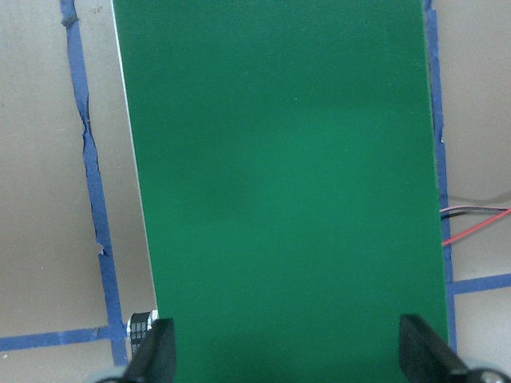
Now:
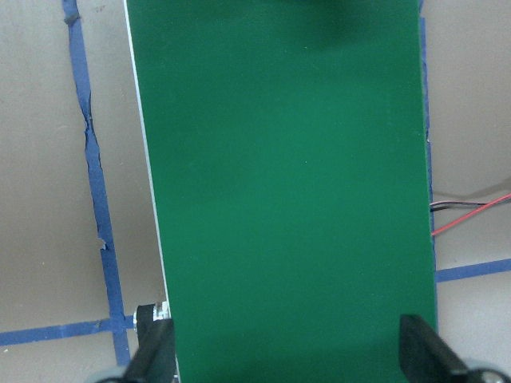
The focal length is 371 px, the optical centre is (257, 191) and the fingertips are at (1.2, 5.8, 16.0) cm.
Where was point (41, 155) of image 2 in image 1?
[40, 159]
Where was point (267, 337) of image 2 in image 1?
[268, 346]
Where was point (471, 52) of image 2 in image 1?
[487, 46]
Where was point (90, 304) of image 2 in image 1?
[88, 311]
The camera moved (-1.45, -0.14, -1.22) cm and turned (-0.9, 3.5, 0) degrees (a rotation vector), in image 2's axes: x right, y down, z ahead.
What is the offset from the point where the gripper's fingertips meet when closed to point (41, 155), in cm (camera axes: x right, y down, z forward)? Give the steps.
Match in image 1: (40, 159)
Lens distortion: small
Without the rotation = (40, 159) rotated by (0.9, -3.5, 0) degrees = (8, 152)
Parallax in x = 8 - 41 = -33 px
Pixels from centre = 8 - 257 = -249 px
Depth = (focal length * move right - pixels from centre * move ahead) / parallax = (371 * (-1.45) - (-249) * (-1.22)) / (-33) = (-537.95 - 303.78) / (-33) = -841.73 / (-33) = 25.5 cm
Right of the camera = (x - centre x) * depth / focal length = (41 - 257) * 25.5 / 371 = -14.8 cm
Down from the camera = (y - centre y) * depth / focal length = (155 - 191) * 25.5 / 371 = -2.5 cm
From the fingertips = (right, down, depth) - fingertips = (-14.8, -2.5, 25.5) - (1.2, 5.8, 16.0) = (-16.0, -8.3, 9.5) cm
Would closing now pinch that exact spot? no
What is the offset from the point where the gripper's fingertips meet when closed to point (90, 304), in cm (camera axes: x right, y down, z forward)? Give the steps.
Match in image 1: (88, 311)
Lens distortion: small
Without the rotation = (88, 311) rotated by (0.9, -3.5, 0) degrees = (61, 308)
Parallax in x = 61 - 90 = -29 px
Pixels from centre = 61 - 257 = -196 px
Depth = (focal length * move right - pixels from centre * move ahead) / parallax = (371 * (-1.45) - (-196) * (-1.22)) / (-29) = (-537.95 - 239.12) / (-29) = -777.07 / (-29) = 26.8 cm
Right of the camera = (x - centre x) * depth / focal length = (90 - 257) * 26.8 / 371 = -12.1 cm
Down from the camera = (y - centre y) * depth / focal length = (304 - 191) * 26.8 / 371 = 8.2 cm
From the fingertips = (right, down, depth) - fingertips = (-12.1, 8.2, 26.8) - (1.2, 5.8, 16.0) = (-13.3, 2.4, 10.8) cm
Would closing now pinch that exact spot? no
